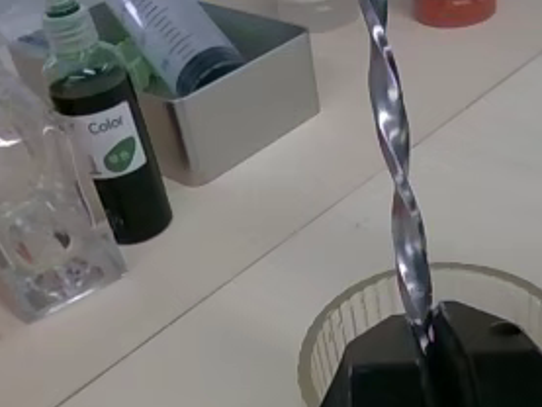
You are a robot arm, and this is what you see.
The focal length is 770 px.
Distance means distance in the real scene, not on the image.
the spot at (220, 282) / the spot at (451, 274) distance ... 7.1 in
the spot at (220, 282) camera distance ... 14.7 in
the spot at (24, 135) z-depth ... 13.5 in
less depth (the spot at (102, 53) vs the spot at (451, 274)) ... the spot at (451, 274)
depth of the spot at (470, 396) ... 2.7 in
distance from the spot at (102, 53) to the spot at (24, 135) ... 2.1 in
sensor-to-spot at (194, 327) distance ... 13.8 in
